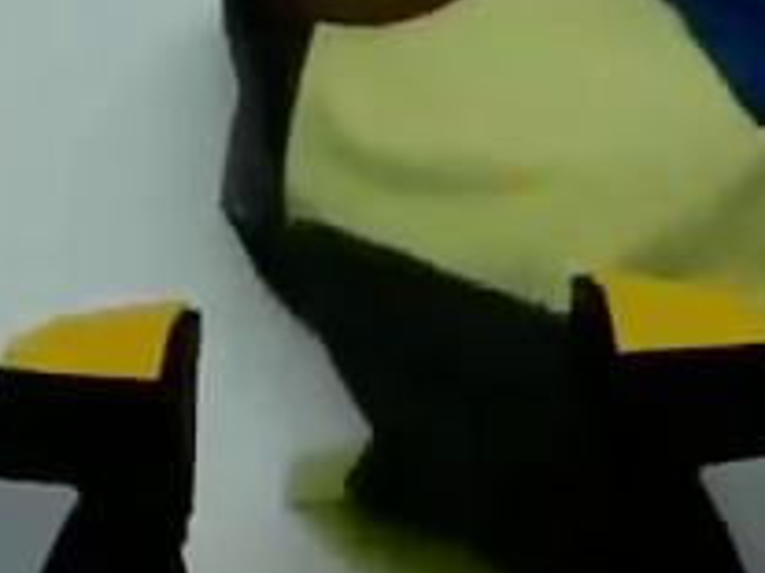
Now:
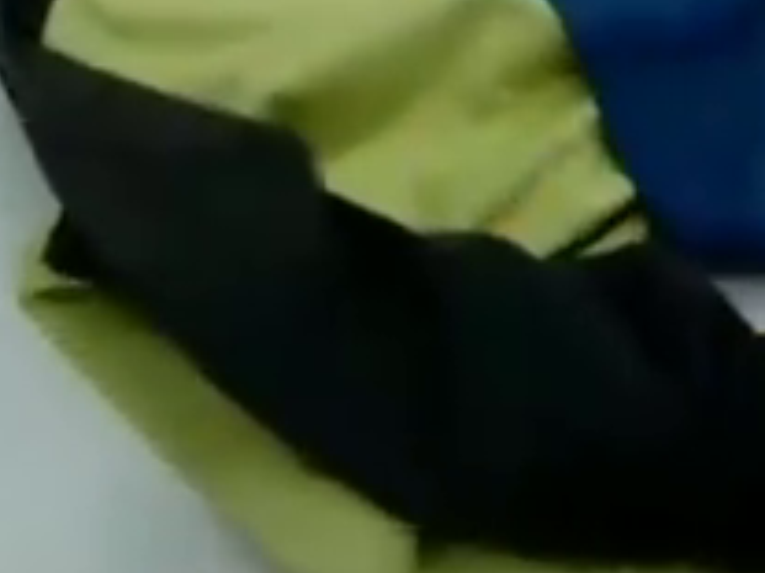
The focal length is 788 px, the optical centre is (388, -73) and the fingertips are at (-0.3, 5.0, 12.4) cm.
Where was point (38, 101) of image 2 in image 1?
[316, 288]
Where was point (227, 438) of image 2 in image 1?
out of view
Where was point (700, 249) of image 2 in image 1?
out of view
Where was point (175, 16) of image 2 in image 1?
[435, 158]
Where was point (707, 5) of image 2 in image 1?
out of view
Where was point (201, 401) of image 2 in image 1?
out of view
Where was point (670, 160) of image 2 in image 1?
out of view
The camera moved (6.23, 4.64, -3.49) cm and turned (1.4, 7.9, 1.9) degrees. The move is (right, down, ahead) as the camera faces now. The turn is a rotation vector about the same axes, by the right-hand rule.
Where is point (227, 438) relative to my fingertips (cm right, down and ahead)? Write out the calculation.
In image 1: out of view, so can't triangulate
Depth by eye ≈ 16.6 cm
Right of the camera ≈ -4.1 cm
Down from the camera ≈ 12.9 cm
Offset = (right, down, depth) - fingertips = (-4.1, 12.9, 16.6) - (-0.3, 5.0, 12.4) = (-3.8, 7.9, 4.2) cm
Between the fingers? no
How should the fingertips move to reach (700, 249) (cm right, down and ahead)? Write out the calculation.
In image 1: out of view, so can't triangulate
Depth by eye ≈ 20.8 cm
Right of the camera ≈ 9.3 cm
Down from the camera ≈ 9.6 cm
Offset = (right, down, depth) - fingertips = (9.3, 9.6, 20.8) - (-0.3, 5.0, 12.4) = (9.6, 4.6, 8.4) cm
Between the fingers? no
